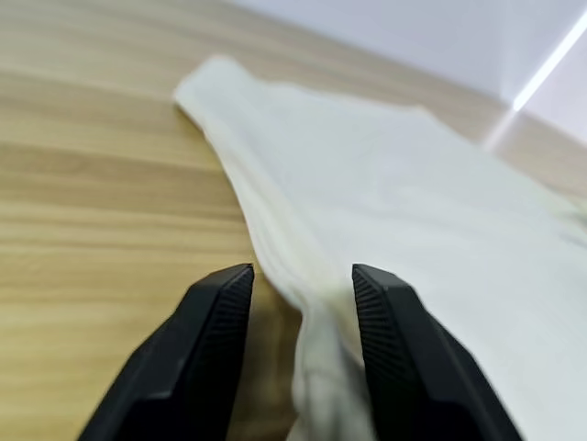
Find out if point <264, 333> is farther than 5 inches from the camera No.
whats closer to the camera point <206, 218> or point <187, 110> When point <206, 218> and point <187, 110> are compared by distance to the camera, the closer is point <206, 218>.
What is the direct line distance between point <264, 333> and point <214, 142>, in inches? The 3D distance between point <264, 333> and point <214, 142> comes to 4.5 inches.
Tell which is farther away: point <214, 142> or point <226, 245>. Depth comparison of point <214, 142> and point <226, 245>: the farther is point <214, 142>.
